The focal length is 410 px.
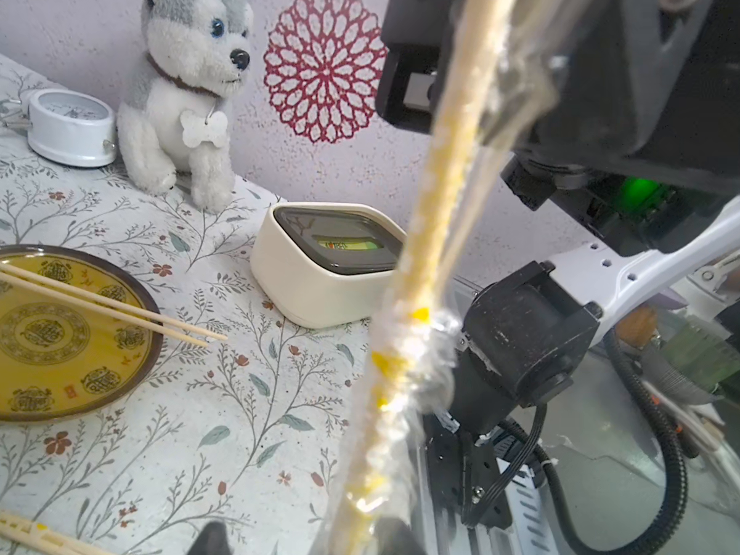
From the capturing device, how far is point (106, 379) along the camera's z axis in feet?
0.844

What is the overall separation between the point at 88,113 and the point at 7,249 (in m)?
0.219

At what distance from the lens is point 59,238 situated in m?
0.332

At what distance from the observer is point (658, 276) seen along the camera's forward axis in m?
0.341

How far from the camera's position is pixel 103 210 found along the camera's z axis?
1.266ft

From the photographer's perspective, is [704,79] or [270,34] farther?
[270,34]

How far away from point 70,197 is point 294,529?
0.357m

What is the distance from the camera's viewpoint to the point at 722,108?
0.313 feet

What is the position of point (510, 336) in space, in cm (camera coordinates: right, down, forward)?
(10.4, 4.3, 33.0)

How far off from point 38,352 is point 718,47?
0.340 m

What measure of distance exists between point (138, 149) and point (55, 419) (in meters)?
0.305

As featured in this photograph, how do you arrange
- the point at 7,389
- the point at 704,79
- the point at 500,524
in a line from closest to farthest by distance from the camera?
the point at 704,79 < the point at 7,389 < the point at 500,524

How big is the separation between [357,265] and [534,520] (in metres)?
0.263

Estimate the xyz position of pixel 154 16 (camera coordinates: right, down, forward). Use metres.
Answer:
(-0.205, -0.230, 0.382)

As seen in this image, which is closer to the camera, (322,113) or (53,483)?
(53,483)

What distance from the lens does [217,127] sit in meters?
0.448

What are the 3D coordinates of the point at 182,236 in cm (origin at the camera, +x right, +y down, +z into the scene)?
(-20.0, -4.1, 41.9)

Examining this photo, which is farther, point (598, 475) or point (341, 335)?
point (598, 475)

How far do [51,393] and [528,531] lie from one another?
37.9 cm

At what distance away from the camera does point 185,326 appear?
30.3cm

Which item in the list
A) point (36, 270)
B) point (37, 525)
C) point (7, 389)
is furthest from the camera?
point (36, 270)

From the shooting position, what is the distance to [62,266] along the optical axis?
12.00 inches

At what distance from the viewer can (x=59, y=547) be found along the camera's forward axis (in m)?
0.178
